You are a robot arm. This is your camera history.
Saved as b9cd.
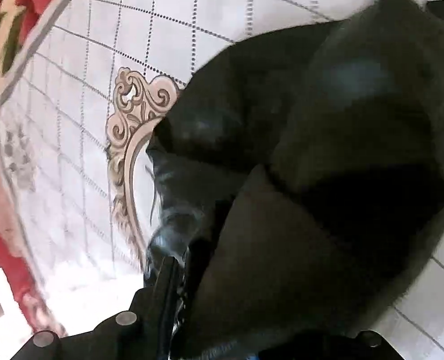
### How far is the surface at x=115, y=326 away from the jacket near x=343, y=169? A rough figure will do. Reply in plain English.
Estimated: 9 cm.

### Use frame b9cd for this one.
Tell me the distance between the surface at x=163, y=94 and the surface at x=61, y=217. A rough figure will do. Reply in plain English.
That's roughly 20 cm.

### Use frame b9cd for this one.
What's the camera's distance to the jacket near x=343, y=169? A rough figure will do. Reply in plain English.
Somewhere near 9 cm.

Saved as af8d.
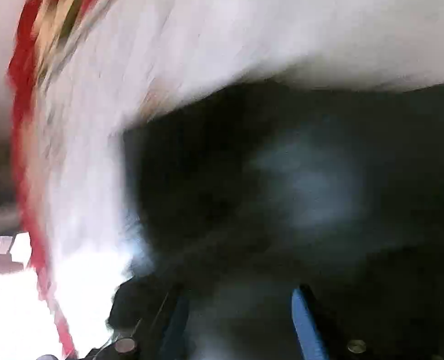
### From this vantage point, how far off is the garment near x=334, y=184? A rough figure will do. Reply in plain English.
Estimated at 12 cm.

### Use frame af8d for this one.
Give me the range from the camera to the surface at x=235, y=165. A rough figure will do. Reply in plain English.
16 cm.

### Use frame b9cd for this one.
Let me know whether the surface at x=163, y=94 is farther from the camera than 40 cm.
nope

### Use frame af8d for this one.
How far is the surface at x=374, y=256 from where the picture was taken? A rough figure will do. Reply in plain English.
I'd estimate 11 cm.

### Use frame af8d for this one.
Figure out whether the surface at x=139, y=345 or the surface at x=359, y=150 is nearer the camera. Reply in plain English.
The surface at x=139, y=345, I think.

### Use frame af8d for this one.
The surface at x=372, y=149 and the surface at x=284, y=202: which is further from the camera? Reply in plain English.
The more distant is the surface at x=284, y=202.

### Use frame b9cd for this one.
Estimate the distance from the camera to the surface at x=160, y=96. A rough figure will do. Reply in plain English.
Close to 20 cm.

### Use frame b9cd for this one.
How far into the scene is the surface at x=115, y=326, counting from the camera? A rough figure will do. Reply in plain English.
I'd estimate 6 cm.

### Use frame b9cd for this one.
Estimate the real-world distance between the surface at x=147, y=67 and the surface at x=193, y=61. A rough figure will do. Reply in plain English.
About 4 cm apart.

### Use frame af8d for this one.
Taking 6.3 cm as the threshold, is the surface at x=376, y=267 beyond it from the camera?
yep

